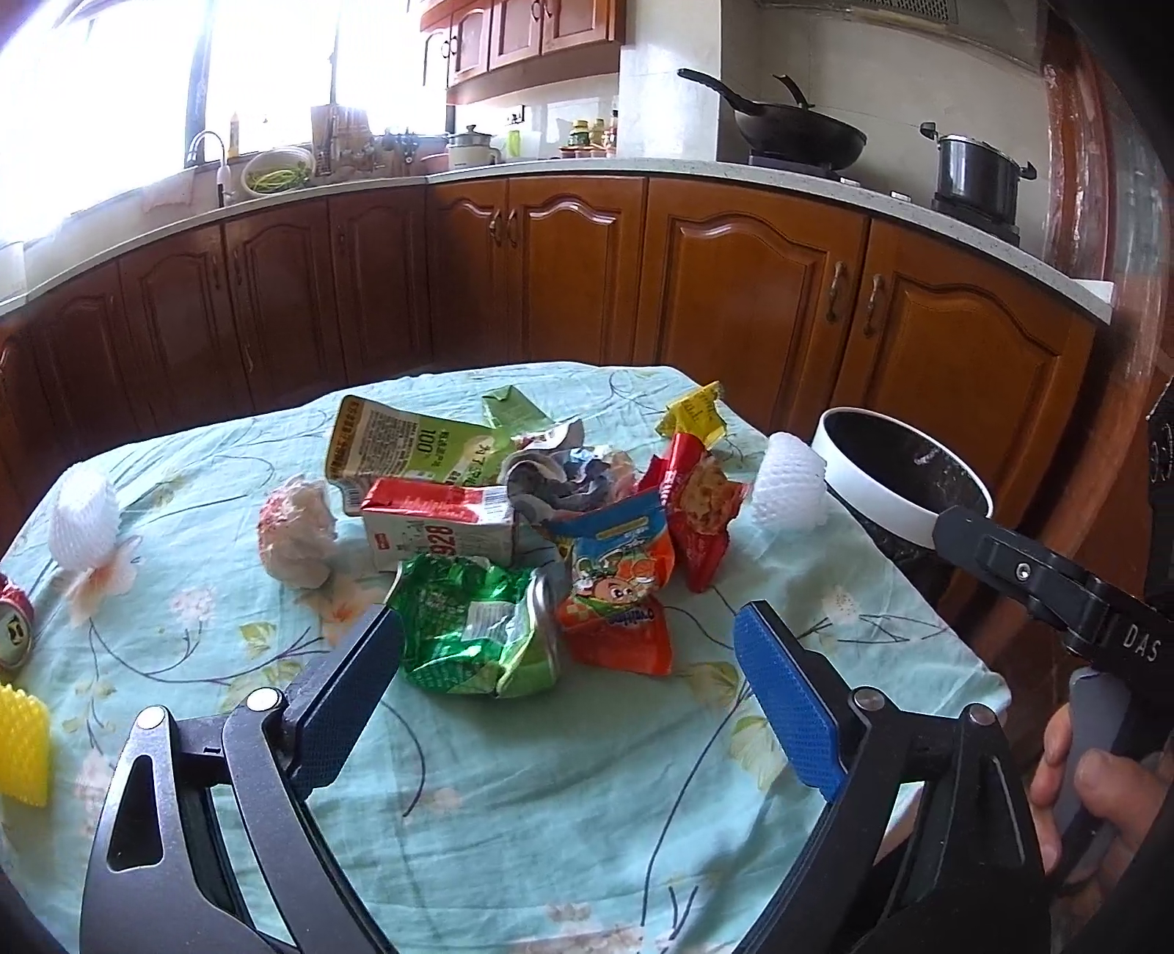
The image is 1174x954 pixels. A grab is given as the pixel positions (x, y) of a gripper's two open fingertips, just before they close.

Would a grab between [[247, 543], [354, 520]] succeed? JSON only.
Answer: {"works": true}

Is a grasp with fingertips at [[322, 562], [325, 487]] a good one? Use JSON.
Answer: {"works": false, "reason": "blocked"}

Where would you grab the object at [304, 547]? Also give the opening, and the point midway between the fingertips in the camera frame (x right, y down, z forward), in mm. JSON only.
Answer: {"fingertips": [[251, 539], [350, 520]], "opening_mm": 66, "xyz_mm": [-156, 28, 232]}

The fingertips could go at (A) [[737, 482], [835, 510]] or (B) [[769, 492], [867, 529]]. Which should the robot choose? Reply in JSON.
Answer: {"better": "A", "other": "finger_hits_object"}

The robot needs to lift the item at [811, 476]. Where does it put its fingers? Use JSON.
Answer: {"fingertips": [[742, 475], [836, 514]]}

